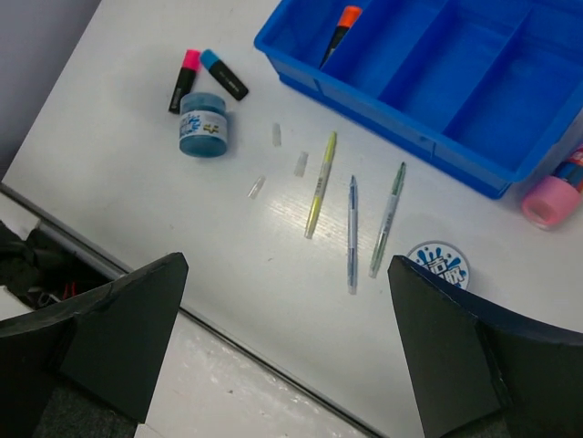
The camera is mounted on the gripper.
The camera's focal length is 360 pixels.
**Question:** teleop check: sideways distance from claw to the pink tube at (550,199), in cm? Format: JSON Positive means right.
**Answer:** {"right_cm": 25.1}

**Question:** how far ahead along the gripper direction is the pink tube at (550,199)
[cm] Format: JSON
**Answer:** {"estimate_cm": 15.7}

